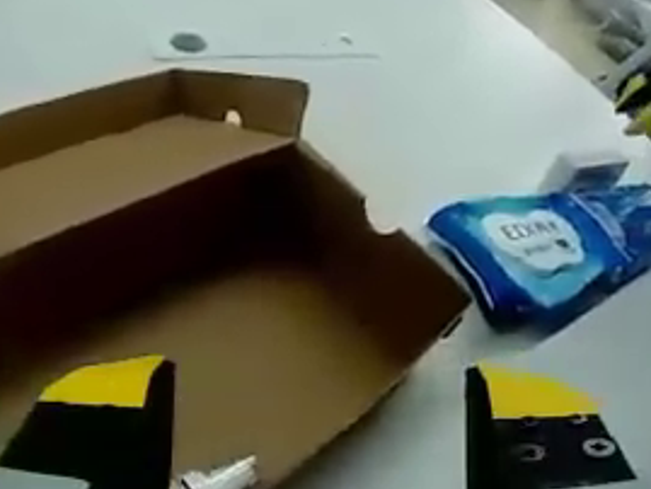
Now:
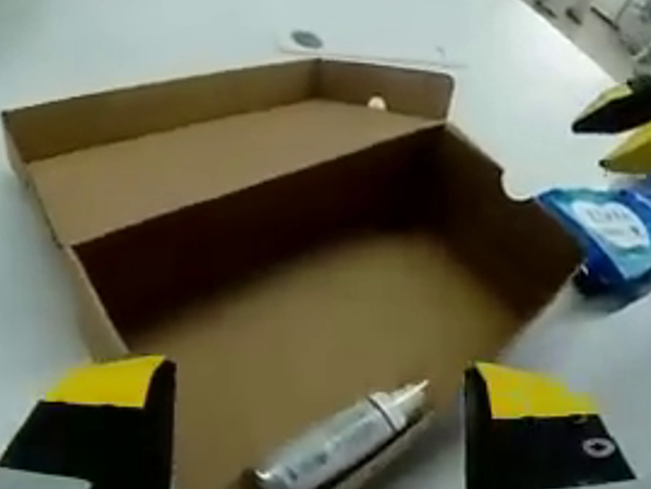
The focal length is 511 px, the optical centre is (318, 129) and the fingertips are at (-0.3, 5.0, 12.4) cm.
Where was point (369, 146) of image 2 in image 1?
[205, 173]
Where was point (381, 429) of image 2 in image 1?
out of view
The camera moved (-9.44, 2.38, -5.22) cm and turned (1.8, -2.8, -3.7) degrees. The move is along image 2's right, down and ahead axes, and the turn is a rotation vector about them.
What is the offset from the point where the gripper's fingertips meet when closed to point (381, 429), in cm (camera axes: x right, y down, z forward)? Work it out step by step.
In image 1: out of view, so can't triangulate
Estimated depth ≈ 23.6 cm
Right of the camera ≈ 3.3 cm
Down from the camera ≈ 15.9 cm
From the fingertips = (right, down, depth) - fingertips = (3.3, 15.9, 23.6) - (-0.3, 5.0, 12.4) = (3.6, 10.9, 11.2) cm
Would the fingertips close on that exact spot? no
